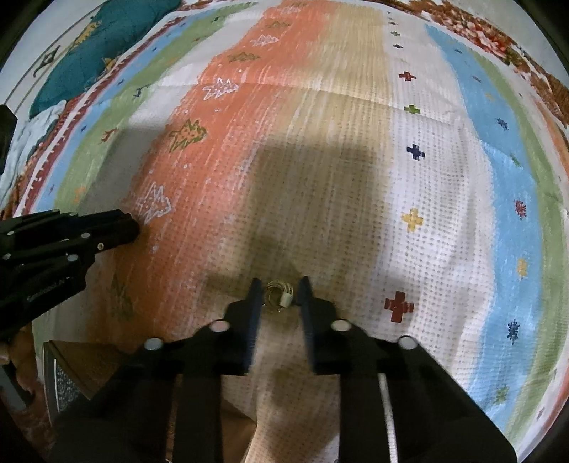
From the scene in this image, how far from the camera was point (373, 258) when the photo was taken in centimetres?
12.4

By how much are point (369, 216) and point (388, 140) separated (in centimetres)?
6.8

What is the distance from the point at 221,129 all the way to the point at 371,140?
12.2 cm

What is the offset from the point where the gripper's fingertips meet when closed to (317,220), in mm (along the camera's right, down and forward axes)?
(20, -45, 5)

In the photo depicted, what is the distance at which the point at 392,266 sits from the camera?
4.77 inches

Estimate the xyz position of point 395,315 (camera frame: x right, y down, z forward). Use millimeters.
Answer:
(67, 49, 112)

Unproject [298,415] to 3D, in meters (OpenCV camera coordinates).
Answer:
(0.009, 0.109, 0.098)

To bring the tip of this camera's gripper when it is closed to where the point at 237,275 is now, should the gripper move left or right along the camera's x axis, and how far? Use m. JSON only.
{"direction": "left", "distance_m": 0.029}

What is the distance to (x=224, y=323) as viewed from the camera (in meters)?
0.079

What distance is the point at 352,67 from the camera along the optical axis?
179mm

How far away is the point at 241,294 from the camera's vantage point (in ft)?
0.411

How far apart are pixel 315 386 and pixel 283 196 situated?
0.120 meters

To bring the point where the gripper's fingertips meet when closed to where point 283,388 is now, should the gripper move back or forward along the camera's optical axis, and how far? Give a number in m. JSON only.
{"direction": "back", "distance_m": 0.024}

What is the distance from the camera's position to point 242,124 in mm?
164

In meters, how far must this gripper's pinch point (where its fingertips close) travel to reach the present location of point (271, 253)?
0.026

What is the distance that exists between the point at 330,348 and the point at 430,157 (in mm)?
157

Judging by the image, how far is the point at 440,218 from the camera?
0.124 meters

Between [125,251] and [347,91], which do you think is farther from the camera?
[347,91]

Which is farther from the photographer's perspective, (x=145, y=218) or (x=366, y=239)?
(x=145, y=218)

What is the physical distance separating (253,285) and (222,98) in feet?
0.584

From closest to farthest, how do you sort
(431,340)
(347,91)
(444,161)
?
(431,340) < (444,161) < (347,91)

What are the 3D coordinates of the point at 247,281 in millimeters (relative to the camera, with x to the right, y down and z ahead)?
(-21, 29, 127)

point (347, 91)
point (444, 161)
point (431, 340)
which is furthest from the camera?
point (347, 91)

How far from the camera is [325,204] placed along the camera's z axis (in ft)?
0.449

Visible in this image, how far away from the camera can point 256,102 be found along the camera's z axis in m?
0.171

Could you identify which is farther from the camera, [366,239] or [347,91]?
[347,91]
